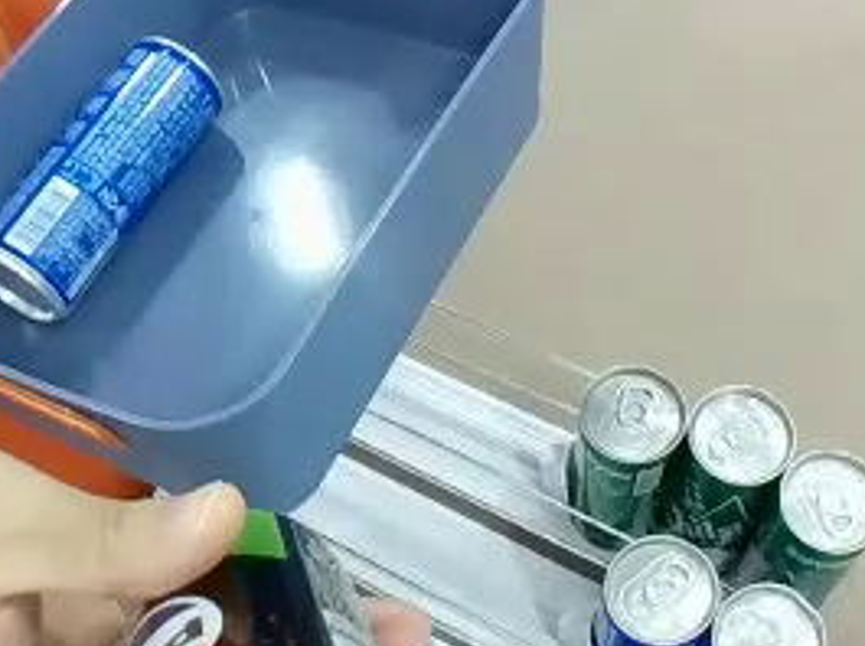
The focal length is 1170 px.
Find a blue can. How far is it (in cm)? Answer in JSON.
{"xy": [135, 128], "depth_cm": 49.5}
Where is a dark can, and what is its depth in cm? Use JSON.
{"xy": [713, 494], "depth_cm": 53.9}
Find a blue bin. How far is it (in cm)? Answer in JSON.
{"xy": [230, 347], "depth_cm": 49.3}
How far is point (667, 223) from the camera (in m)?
0.755
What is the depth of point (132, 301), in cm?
51.1
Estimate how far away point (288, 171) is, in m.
0.533
